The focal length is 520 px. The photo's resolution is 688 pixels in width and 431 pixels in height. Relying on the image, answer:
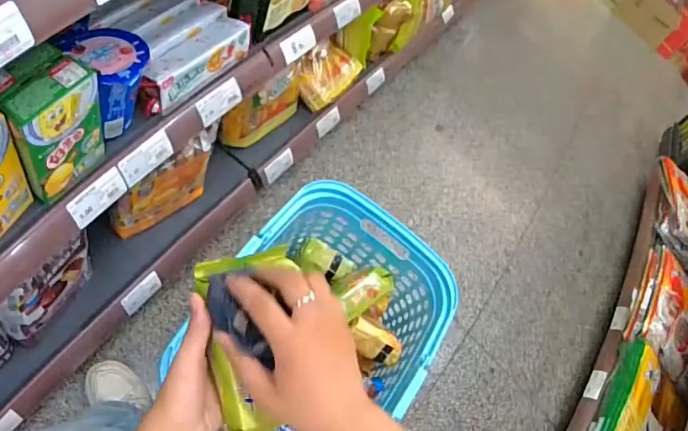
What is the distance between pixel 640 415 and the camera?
931mm

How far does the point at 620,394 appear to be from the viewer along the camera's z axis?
3.158ft

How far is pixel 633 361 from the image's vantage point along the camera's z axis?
1026 mm

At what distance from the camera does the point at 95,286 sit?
0.749 metres

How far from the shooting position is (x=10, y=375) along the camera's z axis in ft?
2.074

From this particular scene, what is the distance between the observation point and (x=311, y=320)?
0.365 meters

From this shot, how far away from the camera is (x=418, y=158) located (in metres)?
1.320

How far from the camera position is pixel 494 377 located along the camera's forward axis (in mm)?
1086

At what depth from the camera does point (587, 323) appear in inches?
51.09
